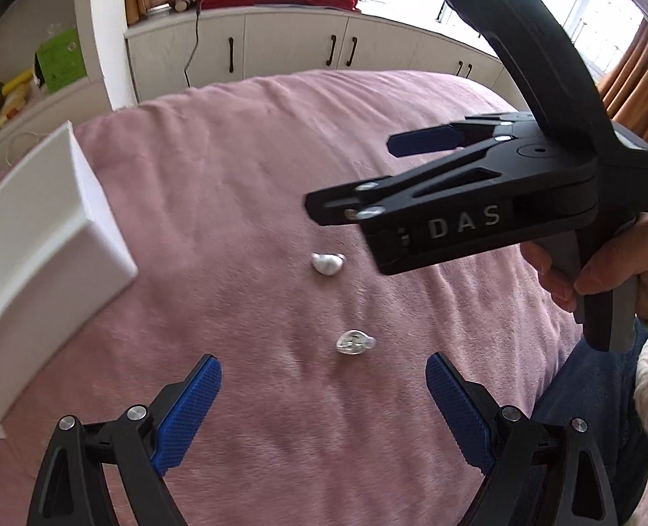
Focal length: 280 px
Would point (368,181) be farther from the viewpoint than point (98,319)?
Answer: nope
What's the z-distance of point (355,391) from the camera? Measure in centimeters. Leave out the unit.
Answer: 19.2
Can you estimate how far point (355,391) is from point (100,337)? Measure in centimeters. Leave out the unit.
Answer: 21.5
